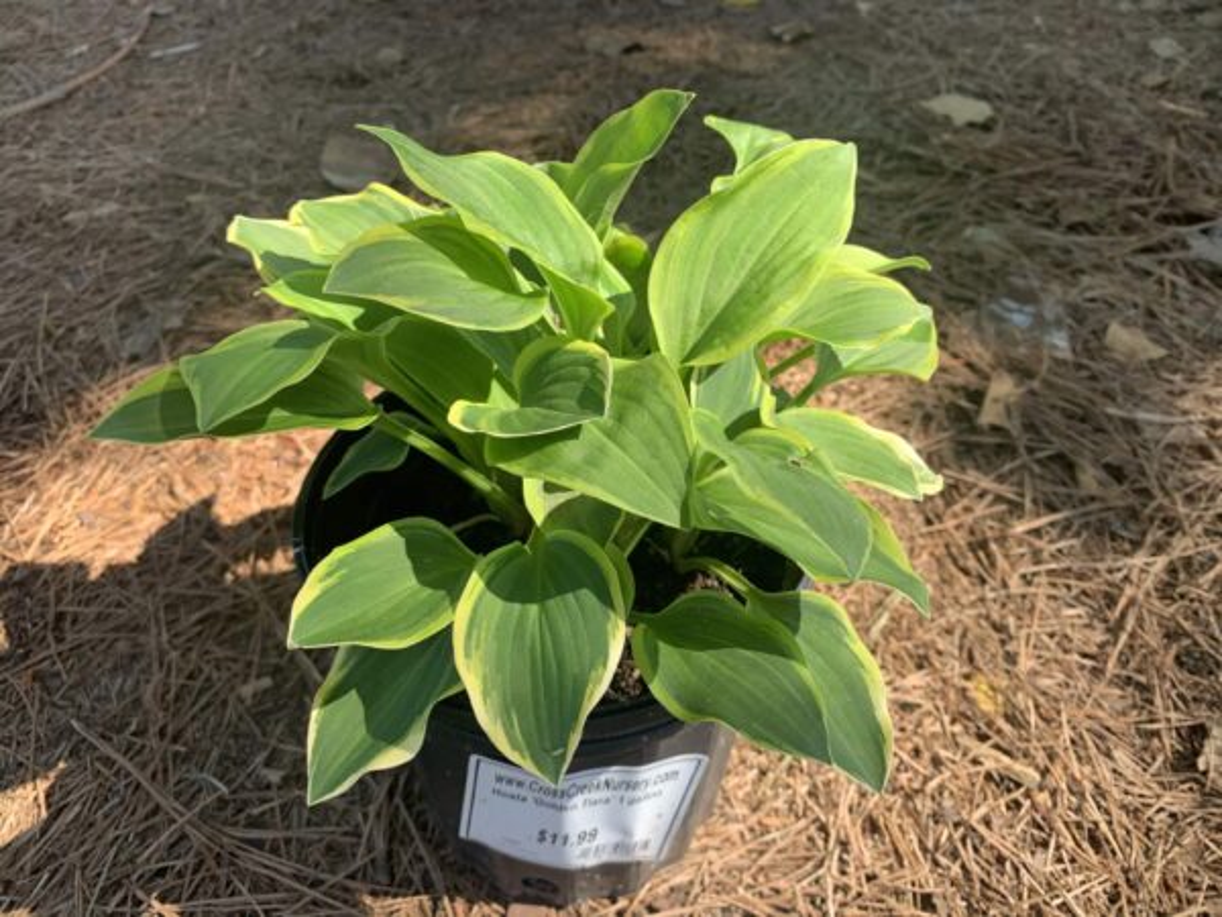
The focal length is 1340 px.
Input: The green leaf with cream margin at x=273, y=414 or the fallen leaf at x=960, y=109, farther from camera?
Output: The fallen leaf.
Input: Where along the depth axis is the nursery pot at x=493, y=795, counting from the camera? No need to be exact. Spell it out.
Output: Four hundred fifty-two millimetres.
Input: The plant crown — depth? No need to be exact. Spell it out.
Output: Three hundred eighty millimetres.
